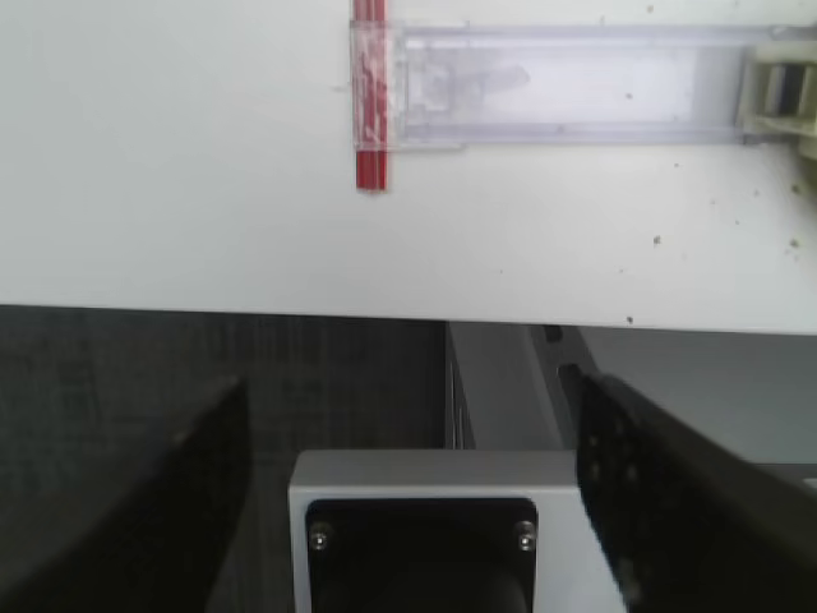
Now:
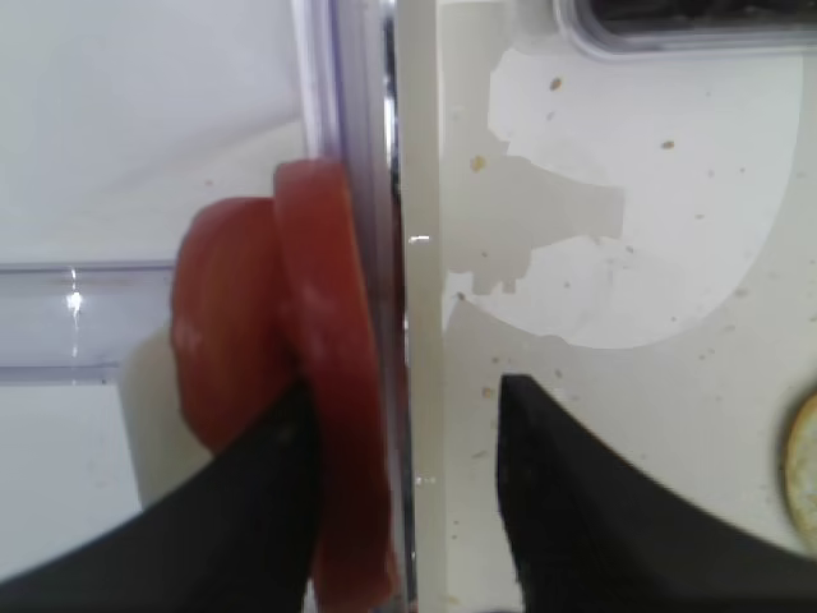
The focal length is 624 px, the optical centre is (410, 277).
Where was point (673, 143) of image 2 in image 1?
out of view
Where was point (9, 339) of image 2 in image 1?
out of view
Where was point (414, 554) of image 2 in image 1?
out of view
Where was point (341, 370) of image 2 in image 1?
out of view
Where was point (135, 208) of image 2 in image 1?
out of view
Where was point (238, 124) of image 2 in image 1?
out of view
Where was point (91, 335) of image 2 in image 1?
out of view
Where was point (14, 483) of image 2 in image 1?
out of view
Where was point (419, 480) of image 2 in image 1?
out of view
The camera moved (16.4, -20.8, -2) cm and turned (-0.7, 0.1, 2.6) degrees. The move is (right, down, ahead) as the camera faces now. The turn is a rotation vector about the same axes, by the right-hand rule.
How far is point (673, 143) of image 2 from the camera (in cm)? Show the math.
In image 1: out of view, so can't triangulate
Depth ≈ 14.9 cm
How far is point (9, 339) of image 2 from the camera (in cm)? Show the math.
In image 1: out of view, so can't triangulate
Depth ≈ 17.6 cm
